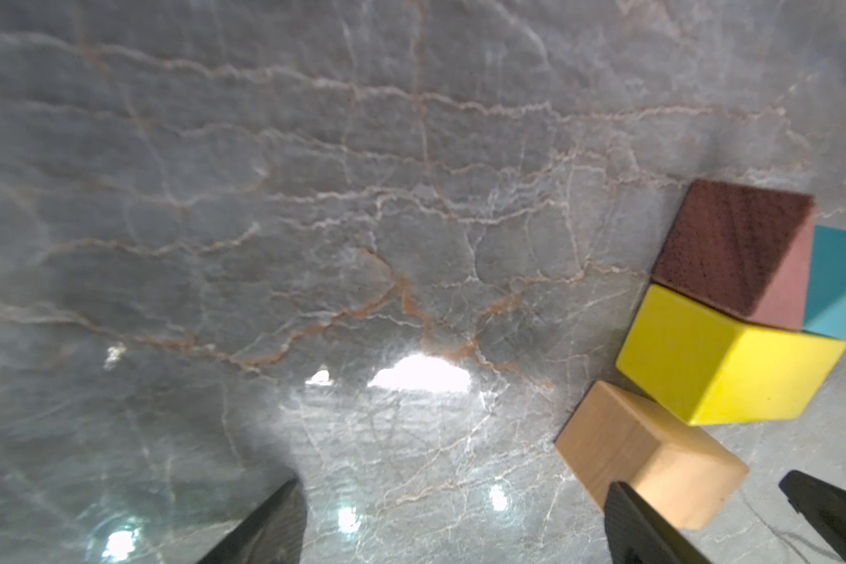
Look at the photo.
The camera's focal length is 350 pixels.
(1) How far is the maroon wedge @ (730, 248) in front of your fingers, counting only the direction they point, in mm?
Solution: 23 mm along the approach axis.
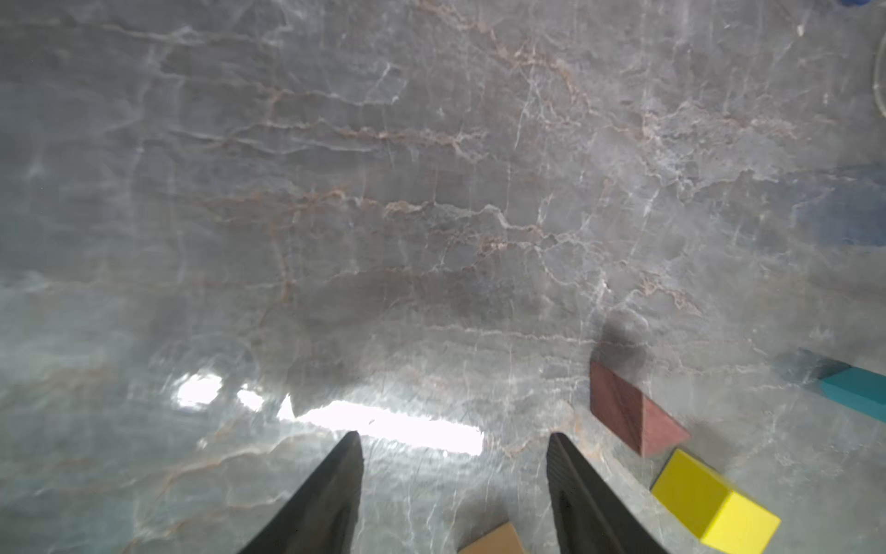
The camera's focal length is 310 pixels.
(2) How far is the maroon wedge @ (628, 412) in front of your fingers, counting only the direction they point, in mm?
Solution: 30 mm along the approach axis.
